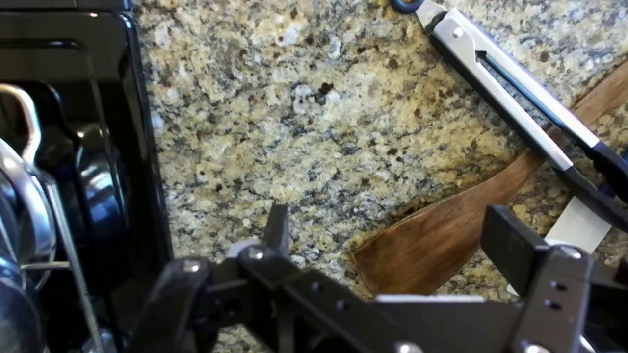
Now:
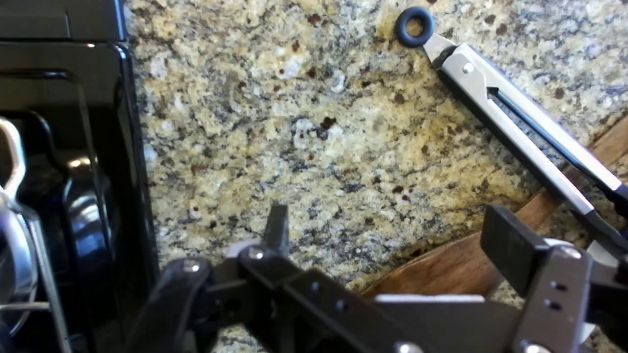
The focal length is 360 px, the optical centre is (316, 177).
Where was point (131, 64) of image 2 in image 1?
[136, 33]
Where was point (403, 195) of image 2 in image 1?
[397, 156]
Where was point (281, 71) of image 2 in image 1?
[280, 39]
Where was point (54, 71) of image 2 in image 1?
[62, 40]
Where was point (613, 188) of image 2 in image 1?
[591, 145]
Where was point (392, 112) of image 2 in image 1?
[387, 77]
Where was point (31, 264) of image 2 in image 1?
[49, 228]
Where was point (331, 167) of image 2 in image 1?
[329, 131]
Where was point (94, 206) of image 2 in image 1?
[105, 174]
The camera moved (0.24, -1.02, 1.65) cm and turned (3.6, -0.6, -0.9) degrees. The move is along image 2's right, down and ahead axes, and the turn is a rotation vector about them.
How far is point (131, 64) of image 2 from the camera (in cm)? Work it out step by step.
Match in image 1: (136, 33)
Lens distortion: small
Corrected for the turn = (136, 33) rotated by (-3.6, 0.6, 0.9) degrees = (147, 57)
Parallax in x = 147 − 131 = 16 px
Pixels from centre = 147 − 316 = -169 px
Depth = (focal length × move right − pixels from centre × move ahead) ÷ parallax = (360 × 0.24 − (-169) × 1.65) ÷ 16 = (86.4 − (-278.85)) ÷ 16 = 365.25 ÷ 16 = 22.8 cm
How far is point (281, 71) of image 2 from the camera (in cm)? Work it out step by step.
Match in image 1: (280, 39)
Lens distortion: small
Corrected for the turn = (280, 39) rotated by (-3.6, 0.6, 0.9) degrees = (286, 64)
Parallax in y = 64 − 71 = -7 px, too small to triangulate
Depth ≈ 23.9 cm
